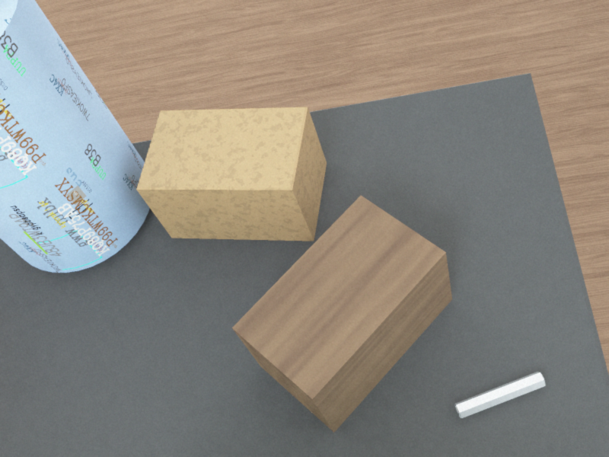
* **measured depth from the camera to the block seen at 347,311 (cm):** 27.8
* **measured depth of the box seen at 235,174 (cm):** 31.7
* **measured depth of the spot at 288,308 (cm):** 28.4
